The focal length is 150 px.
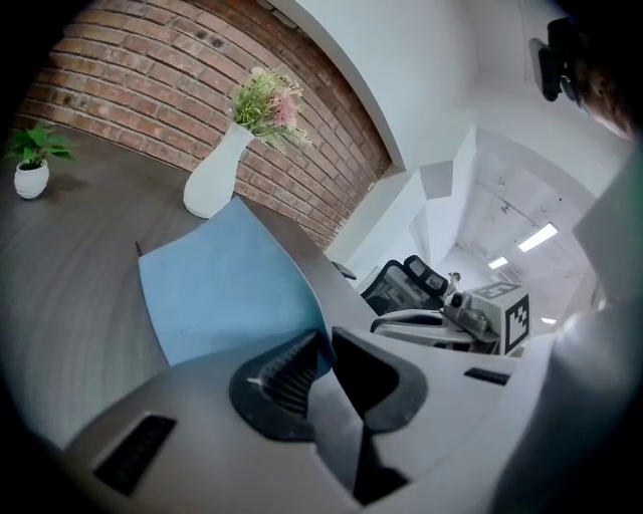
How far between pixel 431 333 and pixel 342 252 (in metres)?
0.900

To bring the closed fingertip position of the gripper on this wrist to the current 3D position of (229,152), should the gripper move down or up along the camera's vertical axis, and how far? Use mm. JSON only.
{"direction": "up", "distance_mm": 266}

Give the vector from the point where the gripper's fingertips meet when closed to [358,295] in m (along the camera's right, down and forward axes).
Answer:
(0.111, 0.076, 0.384)

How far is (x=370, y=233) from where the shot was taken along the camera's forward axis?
919 millimetres

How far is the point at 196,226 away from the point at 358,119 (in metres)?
0.841

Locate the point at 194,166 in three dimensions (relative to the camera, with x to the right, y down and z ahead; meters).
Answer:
(-0.466, -0.332, 0.403)

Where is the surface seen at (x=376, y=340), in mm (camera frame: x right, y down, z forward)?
(34, 53, 86)

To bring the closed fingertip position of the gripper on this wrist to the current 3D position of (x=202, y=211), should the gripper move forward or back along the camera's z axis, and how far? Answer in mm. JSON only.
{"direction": "forward", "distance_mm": 156}

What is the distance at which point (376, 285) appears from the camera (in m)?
1.092

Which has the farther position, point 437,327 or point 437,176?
point 437,176

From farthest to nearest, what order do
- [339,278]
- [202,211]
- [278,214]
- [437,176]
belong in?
[437,176], [278,214], [339,278], [202,211]

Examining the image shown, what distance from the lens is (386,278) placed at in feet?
3.538

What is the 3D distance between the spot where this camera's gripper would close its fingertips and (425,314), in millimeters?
143

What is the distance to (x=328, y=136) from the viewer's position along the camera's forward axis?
23.39 inches

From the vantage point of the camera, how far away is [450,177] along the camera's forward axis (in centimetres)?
76.2

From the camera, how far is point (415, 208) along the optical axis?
1.053 meters

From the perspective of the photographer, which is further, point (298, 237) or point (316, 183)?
point (316, 183)

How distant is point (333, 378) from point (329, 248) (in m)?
0.940

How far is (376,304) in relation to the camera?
104.5cm

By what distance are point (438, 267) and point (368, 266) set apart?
351.5cm

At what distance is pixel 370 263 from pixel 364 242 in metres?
0.305

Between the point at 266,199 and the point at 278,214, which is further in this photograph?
the point at 278,214

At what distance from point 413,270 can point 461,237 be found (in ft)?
12.212

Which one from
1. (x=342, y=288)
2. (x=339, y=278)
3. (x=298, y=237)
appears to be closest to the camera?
(x=342, y=288)

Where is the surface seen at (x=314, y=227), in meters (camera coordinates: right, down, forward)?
(-0.047, -0.182, 0.910)

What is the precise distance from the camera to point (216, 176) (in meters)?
0.249

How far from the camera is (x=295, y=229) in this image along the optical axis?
0.684 m
